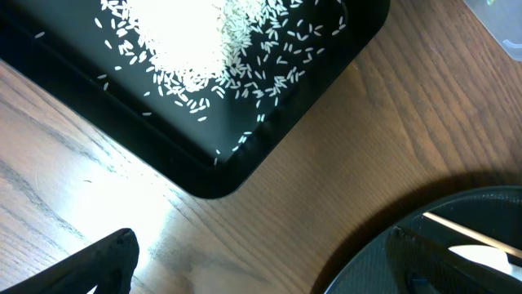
[request] Moving sideways, through which edge could the wooden chopstick near <449, 224> leave the frame only after the longer trip: right or left?
[reply] left
[request] If a curtain were drawn across the photo starting from the left edge, would the wooden chopstick near <449, 224> be hidden before the centre is?
[reply] no
[request] In a selfie-style mirrored version of this photo, is the shallow black tray near <174, 144> on the right side?
[reply] yes
